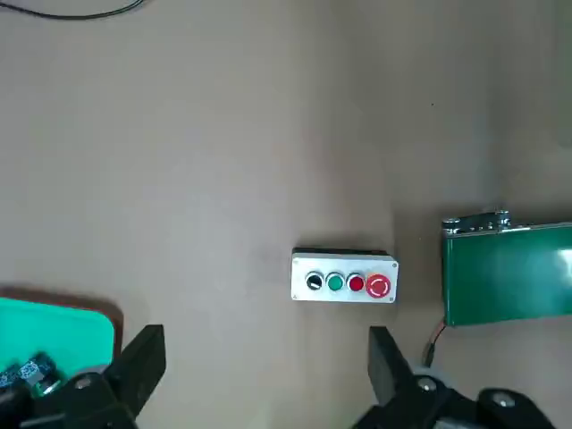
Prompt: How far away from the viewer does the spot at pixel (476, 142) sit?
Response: around 0.591 meters

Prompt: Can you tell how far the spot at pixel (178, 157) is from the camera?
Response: around 0.590 meters

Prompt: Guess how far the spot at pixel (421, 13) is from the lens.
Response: around 0.558 meters

